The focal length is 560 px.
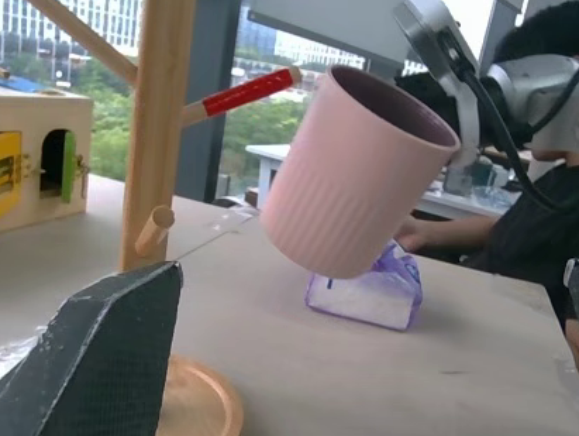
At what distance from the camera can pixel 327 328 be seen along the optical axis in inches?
18.55

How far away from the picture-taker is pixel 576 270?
9.5 centimetres

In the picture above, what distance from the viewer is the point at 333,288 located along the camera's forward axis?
1.616 feet

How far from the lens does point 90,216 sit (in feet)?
2.150

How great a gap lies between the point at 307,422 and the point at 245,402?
41 mm

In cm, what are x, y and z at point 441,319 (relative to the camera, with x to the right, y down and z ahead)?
(14.9, 9.9, 52.9)

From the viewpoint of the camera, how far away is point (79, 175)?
63.4cm

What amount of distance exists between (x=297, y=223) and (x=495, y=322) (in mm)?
312

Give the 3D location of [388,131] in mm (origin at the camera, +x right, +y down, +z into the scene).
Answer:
(52, -45, 291)

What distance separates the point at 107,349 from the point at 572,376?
46.4 cm

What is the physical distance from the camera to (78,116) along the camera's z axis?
1.997 ft

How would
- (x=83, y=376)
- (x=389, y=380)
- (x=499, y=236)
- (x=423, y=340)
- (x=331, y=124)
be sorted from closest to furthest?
(x=83, y=376) → (x=331, y=124) → (x=389, y=380) → (x=423, y=340) → (x=499, y=236)

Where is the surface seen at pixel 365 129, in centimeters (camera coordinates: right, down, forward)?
(4.1, -4.7, 29.5)

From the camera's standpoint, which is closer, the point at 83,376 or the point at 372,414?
the point at 83,376

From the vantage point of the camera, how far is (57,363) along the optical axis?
0.063 meters

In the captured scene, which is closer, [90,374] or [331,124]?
[90,374]

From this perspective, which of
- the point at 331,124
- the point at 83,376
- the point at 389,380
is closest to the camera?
the point at 83,376

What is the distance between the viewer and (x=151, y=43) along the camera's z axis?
0.818ft

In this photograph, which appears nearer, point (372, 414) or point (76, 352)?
point (76, 352)

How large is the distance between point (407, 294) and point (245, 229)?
285 millimetres

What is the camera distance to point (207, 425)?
0.986 feet

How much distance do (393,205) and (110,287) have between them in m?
0.249

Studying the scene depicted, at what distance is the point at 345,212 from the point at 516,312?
36.0cm
